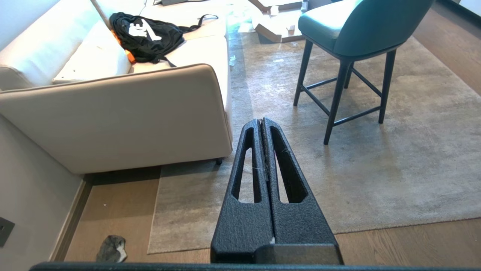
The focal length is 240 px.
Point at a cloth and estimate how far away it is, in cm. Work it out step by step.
Location: (112, 248)
Edge pixels: (99, 248), (124, 248)
Span in the image = 124 − 99 = 25 px
Physical span ≈ 11.1 cm
Depth = focal length × physical span / span in the image = 240 × 11.1 / 25 = 106.6 cm
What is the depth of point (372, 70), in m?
1.753
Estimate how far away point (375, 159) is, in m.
1.283
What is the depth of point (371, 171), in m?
1.240
